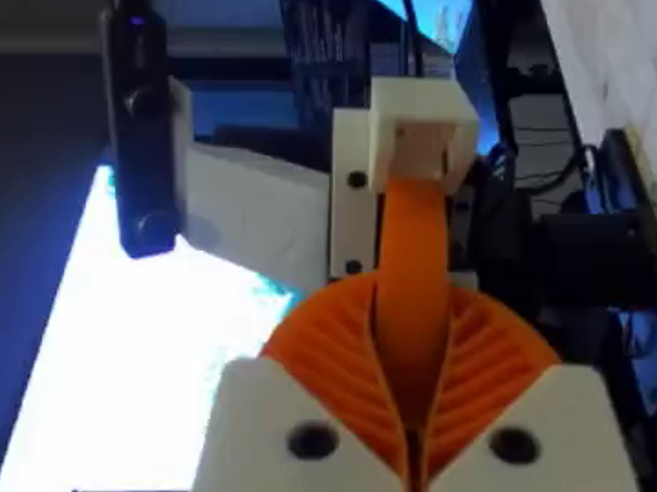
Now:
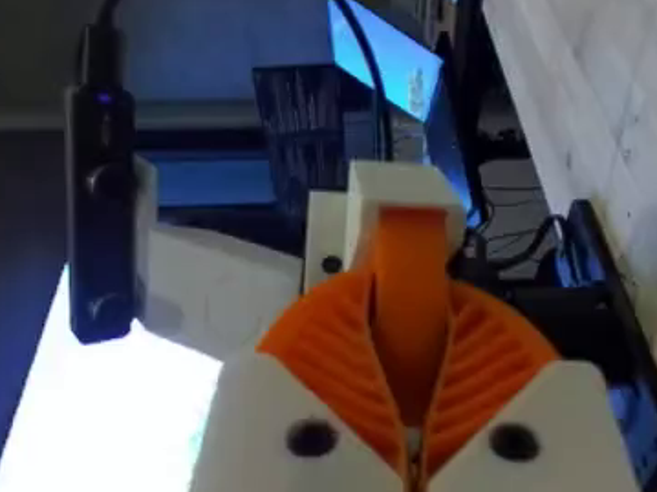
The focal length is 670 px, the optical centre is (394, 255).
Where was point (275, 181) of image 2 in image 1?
[300, 111]
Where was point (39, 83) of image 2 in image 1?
[63, 4]
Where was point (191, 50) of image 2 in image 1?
out of view
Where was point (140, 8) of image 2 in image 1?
out of view
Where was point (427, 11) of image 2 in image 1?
out of view
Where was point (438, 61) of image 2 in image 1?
out of view
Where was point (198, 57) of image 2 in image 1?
out of view
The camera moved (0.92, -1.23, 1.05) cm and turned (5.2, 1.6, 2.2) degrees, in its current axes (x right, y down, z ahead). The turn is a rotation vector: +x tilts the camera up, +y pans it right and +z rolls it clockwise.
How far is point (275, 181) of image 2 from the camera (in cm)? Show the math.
Match in image 1: (300, 111)
Lens distortion: small
With the camera's turn undone = (300, 111) rotated by (-5.2, -1.6, -2.2) degrees = (278, 177)
Parallax in y = 177 - 181 = -4 px, too small to triangulate
Depth ≈ 234.9 cm
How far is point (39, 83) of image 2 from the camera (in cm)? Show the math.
Match in image 1: (63, 4)
Lens distortion: small
With the camera's turn undone = (63, 4) rotated by (-5.2, -1.6, -2.2) degrees = (41, 81)
Parallax in x = 41 - 39 = 2 px, too small to triangulate
Depth ≈ 355.9 cm
